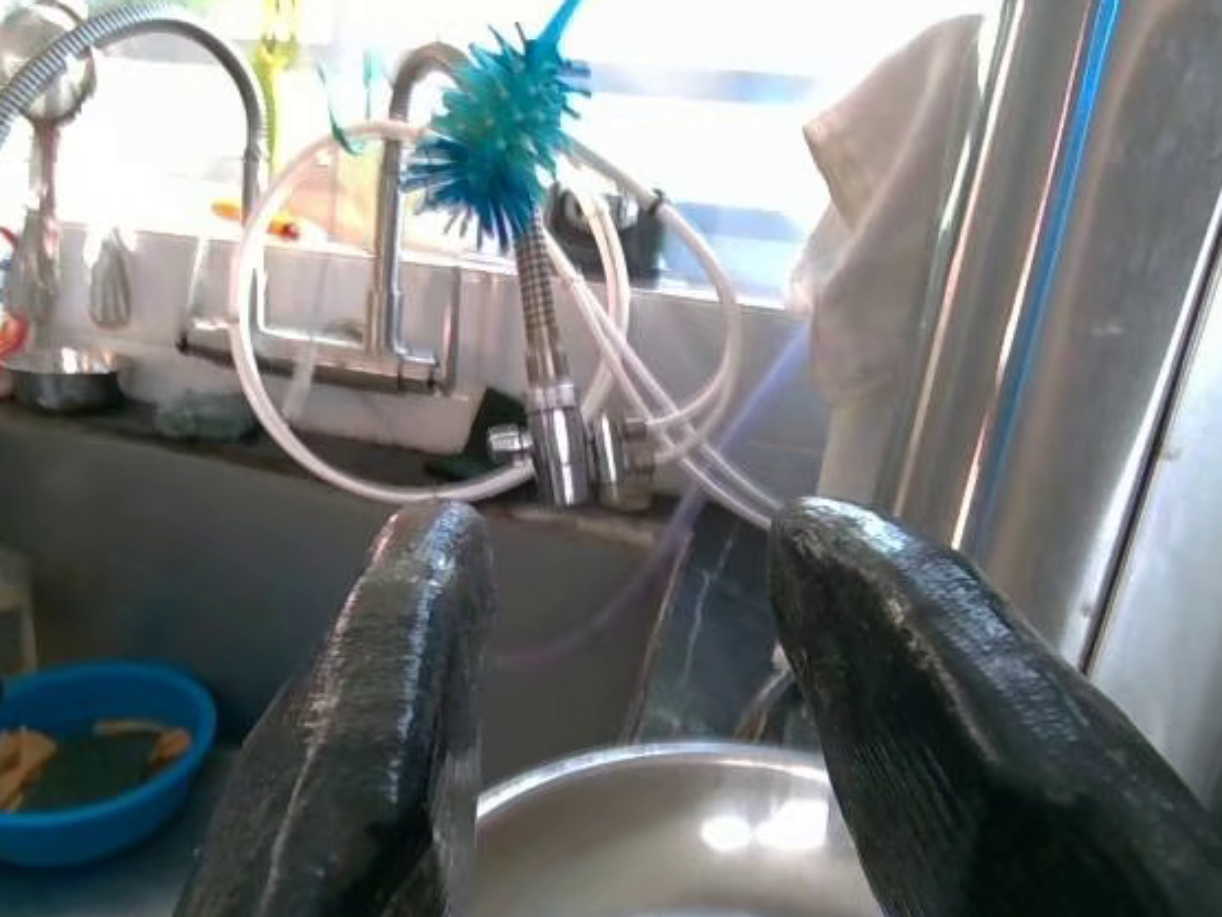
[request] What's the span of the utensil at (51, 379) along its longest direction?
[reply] Best guess, 7.4cm.
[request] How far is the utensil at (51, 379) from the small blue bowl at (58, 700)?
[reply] Somewhere around 22.7cm.
